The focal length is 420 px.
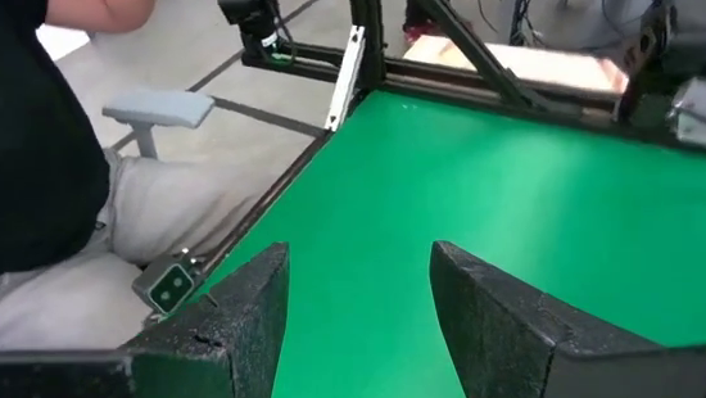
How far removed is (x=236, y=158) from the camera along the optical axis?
6.449 ft

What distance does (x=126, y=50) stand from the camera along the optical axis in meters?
3.057

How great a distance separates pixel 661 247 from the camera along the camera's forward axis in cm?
41.8

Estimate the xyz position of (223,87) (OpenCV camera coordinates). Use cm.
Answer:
(-77.9, -66.8, 246.9)

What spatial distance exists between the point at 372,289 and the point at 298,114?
1.829 meters

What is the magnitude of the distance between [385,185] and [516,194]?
0.495 feet

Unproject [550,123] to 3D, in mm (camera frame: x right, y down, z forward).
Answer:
(256, -98, 559)

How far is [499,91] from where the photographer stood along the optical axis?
569mm

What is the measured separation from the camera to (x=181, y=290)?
0.429m

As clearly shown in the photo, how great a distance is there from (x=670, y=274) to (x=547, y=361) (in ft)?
1.404

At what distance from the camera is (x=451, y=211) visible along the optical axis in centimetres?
48.3

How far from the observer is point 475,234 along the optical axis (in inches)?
17.95

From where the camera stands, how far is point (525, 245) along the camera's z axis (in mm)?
438

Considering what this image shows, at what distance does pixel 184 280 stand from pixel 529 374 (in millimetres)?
420

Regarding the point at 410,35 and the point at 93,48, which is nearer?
the point at 410,35

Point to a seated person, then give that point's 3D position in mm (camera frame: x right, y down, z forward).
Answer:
(10, 157), at (-479, -58, 552)

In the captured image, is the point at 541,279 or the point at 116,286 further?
the point at 116,286

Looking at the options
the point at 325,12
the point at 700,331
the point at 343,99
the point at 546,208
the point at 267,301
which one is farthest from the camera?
the point at 325,12
